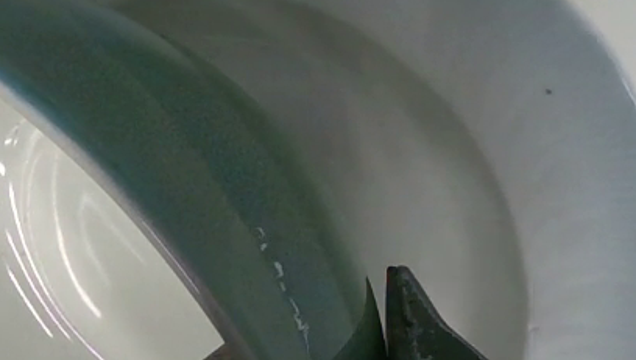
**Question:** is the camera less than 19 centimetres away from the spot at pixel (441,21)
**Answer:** yes

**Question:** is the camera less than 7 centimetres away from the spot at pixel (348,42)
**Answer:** no

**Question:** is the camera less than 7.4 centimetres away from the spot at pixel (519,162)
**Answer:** no

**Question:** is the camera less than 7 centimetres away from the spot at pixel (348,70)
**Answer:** no

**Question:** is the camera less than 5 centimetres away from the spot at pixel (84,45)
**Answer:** no

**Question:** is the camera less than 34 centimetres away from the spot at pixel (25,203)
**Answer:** yes

